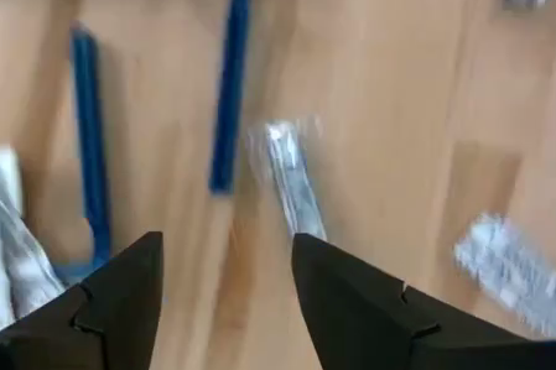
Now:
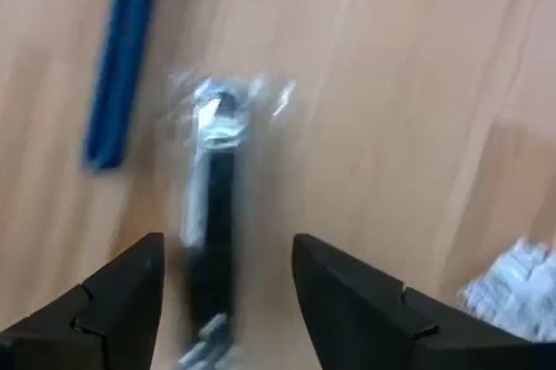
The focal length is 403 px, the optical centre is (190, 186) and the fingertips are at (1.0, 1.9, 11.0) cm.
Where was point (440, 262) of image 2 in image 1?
[433, 241]
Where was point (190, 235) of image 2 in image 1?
[274, 237]
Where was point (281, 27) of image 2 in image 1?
[315, 89]
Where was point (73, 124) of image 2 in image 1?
[198, 169]
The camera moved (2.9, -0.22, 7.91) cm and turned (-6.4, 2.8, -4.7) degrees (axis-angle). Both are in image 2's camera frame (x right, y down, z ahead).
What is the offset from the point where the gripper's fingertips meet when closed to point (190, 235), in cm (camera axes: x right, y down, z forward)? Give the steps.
Same point in image 1: (274, 237)
Lens distortion: small
Corrected for the turn = (274, 237) rotated by (6.4, -2.8, 4.7) degrees = (250, 197)
Disparity in x = 250 − 190 = 60 px
Pixels from centre = 250 − 190 = 60 px
Depth = (focal length × move right − pixels from centre × move ahead) / disparity = (403 × 2.9 − 60 × 7.91) / 60 = (1168.7 − 474.6) / 60 = 694.1 / 60 = 11.6 cm
Right of the camera = (x − centre x) × depth / focal length = (190 − 190) × 11.6 / 403 = 0.0 cm
Down from the camera = (y − centre y) × depth / focal length = (235 − 186) × 11.6 / 403 = 1.4 cm
From the fingertips = (right, down, depth) − fingertips = (0.0, 1.4, 11.6) − (1.0, 1.9, 11.0) = (-1.0, -0.5, 0.6) cm
If I closed now, would that point be between the fingertips? maybe
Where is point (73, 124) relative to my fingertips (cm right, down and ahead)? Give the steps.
Same point in image 1: (198, 169)
Lens distortion: small
Corrected for the turn = (198, 169) rotated by (6.4, -2.8, 4.7) degrees = (182, 123)
Disparity in x = 182 − 73 = 109 px
Pixels from centre = 182 − 190 = -8 px
Depth = (focal length × move right − pixels from centre × move ahead) / disparity = (403 × 2.9 − (-8) × 7.91) / 109 = (1168.7 − (-63.28)) / 109 = 1231.98 / 109 = 11.3 cm
Right of the camera = (x − centre x) × depth / focal length = (73 − 190) × 11.3 / 403 = -3.3 cm
Down from the camera = (y − centre y) × depth / focal length = (124 − 186) × 11.3 / 403 = -1.7 cm
From the fingertips = (right, down, depth) − fingertips = (-3.3, -1.7, 11.3) − (1.0, 1.9, 11.0) = (-4.3, -3.6, 0.3) cm
If I closed now, would that point be between the fingertips? no
